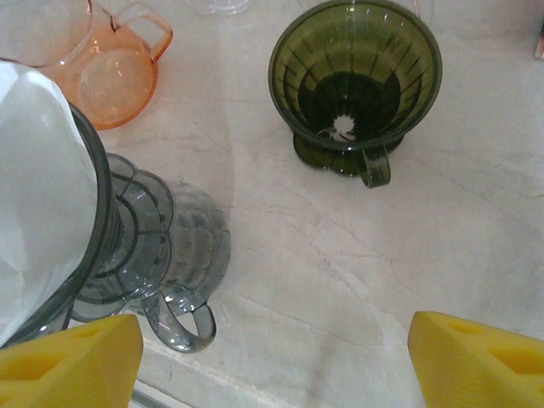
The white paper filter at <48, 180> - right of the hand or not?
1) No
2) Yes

1)

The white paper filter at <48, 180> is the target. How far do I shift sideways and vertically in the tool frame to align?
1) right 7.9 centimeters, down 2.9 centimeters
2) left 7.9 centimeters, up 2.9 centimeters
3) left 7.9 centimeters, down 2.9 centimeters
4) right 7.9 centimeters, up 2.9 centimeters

2)

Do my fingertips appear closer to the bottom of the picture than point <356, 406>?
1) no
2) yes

1)

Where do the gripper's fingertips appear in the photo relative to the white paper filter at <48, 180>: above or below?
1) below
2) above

1)

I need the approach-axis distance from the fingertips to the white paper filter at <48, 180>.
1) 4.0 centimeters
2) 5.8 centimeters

1)

